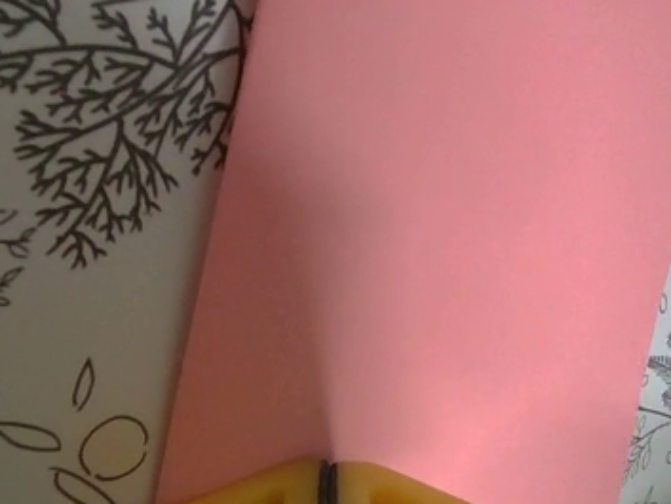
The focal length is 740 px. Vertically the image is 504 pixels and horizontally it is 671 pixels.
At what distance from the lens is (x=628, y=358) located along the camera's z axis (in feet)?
0.46

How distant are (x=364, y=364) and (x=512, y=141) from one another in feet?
0.12

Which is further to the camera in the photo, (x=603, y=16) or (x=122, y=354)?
(x=603, y=16)

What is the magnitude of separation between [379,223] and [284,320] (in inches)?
0.64

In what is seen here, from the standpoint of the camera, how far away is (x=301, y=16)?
0.237 ft

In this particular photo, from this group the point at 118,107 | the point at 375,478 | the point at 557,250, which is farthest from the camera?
the point at 557,250

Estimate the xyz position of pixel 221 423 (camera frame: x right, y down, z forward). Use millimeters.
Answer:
(-13, 19, 81)

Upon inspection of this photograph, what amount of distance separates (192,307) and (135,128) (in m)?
0.02

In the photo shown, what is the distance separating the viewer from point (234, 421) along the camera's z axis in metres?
0.08

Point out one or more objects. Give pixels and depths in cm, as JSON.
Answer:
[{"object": "paper", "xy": [457, 187], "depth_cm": 9.5}]

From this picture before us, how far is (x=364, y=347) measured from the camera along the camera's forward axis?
0.302ft

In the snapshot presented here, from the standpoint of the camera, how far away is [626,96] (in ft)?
0.37

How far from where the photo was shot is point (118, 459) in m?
0.07

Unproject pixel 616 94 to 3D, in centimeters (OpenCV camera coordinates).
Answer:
(4.2, -2.4, 11.2)

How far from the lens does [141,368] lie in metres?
0.07

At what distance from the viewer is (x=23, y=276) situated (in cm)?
6.4

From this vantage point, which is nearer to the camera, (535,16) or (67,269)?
(67,269)
